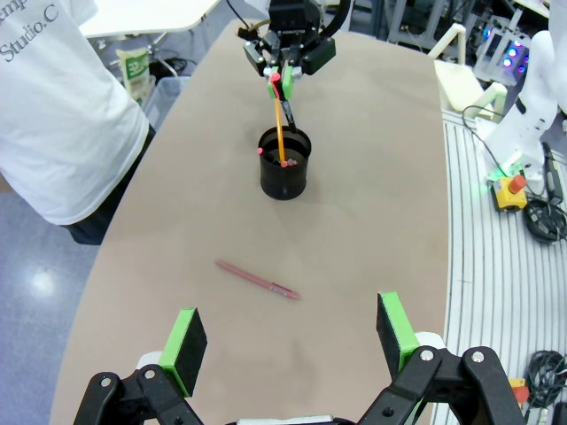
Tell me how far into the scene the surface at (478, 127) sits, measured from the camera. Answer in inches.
33.0 in
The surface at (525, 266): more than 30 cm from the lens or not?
yes
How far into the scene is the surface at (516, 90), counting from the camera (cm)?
224.1 cm
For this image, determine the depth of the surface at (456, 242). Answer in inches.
26.7 in
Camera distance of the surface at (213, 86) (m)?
0.686 m
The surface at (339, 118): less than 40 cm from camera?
no
